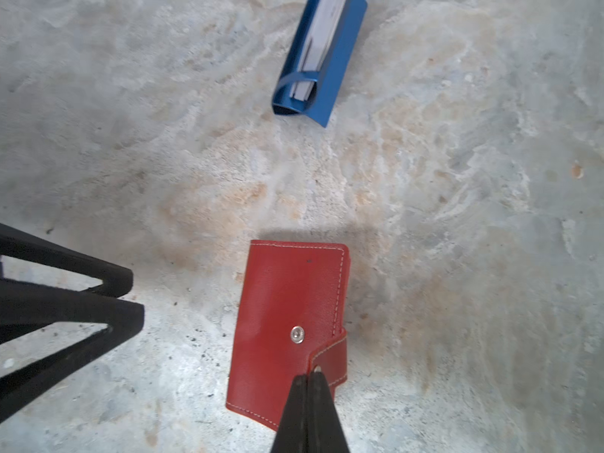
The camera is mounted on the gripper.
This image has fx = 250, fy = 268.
Prompt: Please tell me the depth of the surface at 139,231 as seen from the camera.
A) 18.1 in
B) 8.4 in
Response: B

Prompt: Do you think the surface at 523,268 or the surface at 544,15 is closer to the camera?
A) the surface at 544,15
B) the surface at 523,268
Response: B

Prompt: From the camera's point of view, is the surface at 145,318 or the surface at 423,355 farther away?
A) the surface at 145,318
B) the surface at 423,355
Response: A

Prompt: The surface at 423,355 is how far from the surface at 523,268?
A) 6.8 in
B) 3.4 in
Response: B

